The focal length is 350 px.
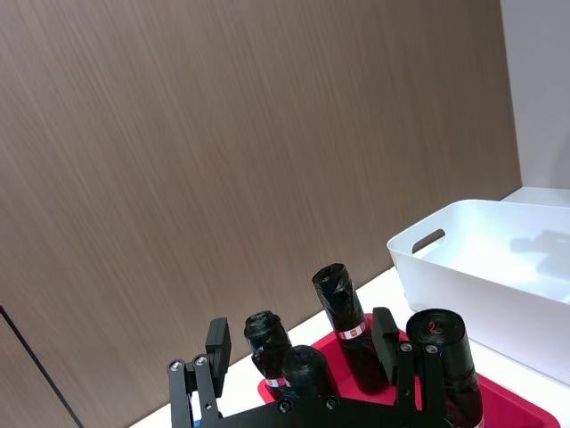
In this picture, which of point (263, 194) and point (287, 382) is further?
point (263, 194)

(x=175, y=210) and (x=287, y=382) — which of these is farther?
(x=175, y=210)

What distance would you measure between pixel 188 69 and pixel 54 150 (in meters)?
0.202

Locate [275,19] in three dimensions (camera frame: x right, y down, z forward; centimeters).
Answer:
(-1.7, -29.1, 53.1)

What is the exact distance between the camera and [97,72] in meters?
0.442

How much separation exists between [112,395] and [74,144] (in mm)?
354

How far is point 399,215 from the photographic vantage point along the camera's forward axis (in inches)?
27.17

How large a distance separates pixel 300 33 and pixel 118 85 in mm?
284

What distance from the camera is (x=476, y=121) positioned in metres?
0.746

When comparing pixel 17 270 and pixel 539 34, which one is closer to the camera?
pixel 17 270

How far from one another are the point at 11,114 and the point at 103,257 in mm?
203

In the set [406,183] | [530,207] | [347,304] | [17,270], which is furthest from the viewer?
[406,183]

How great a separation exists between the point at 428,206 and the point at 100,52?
2.064 ft

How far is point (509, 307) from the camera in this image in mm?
379

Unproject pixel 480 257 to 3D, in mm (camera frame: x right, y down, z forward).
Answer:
(336, 82, 604)

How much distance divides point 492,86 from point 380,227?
41.0 cm

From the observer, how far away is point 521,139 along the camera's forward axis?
796 mm

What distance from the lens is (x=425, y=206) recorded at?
2.349 feet

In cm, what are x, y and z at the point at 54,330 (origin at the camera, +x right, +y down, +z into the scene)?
(-30.5, 15.8, 45.7)

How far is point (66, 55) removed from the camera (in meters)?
0.426

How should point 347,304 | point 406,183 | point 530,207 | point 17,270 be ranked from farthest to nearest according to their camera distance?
point 406,183
point 530,207
point 17,270
point 347,304

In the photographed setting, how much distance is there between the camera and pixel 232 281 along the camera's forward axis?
557 mm

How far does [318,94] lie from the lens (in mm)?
579
